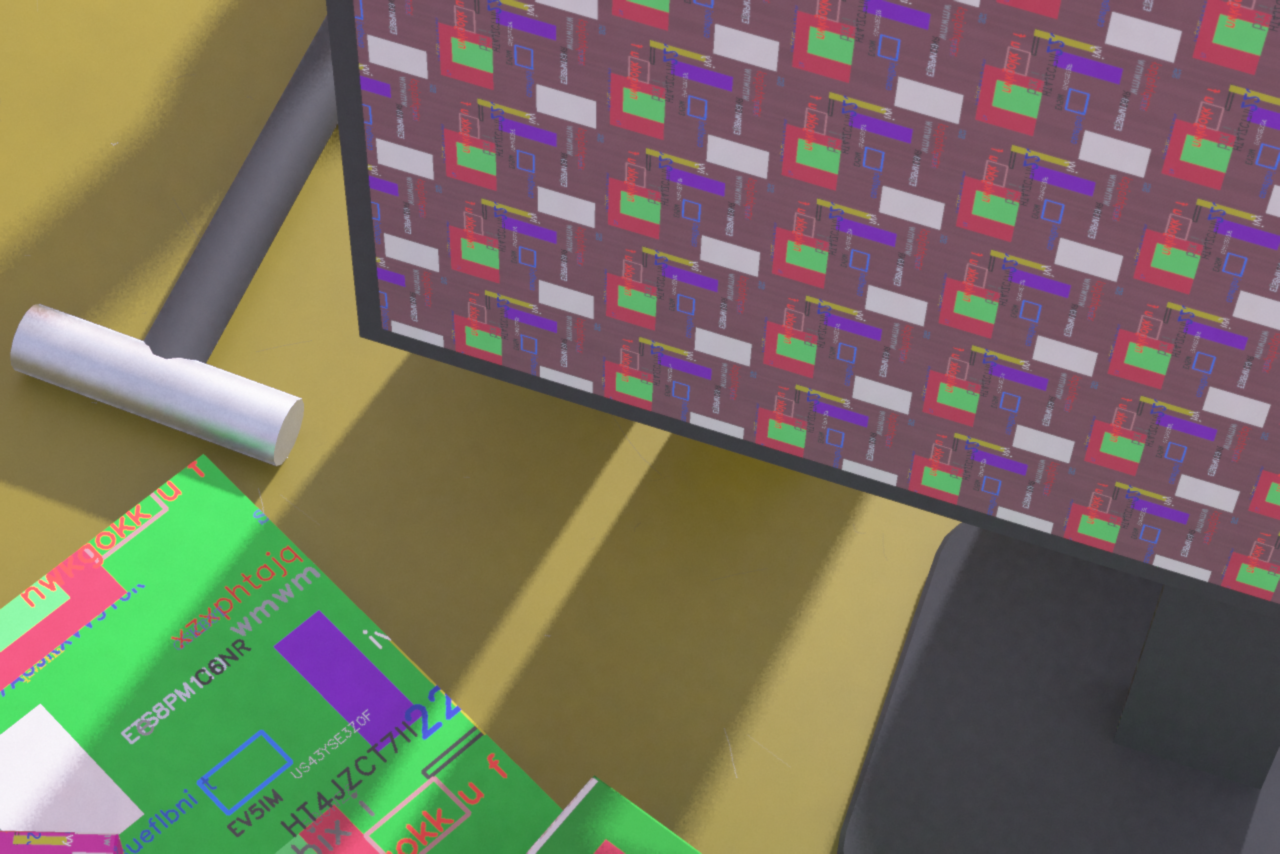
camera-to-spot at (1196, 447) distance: 1.02 m.
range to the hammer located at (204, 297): 1.29 m.
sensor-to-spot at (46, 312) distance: 1.28 m.
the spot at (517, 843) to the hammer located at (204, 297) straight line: 0.25 m.
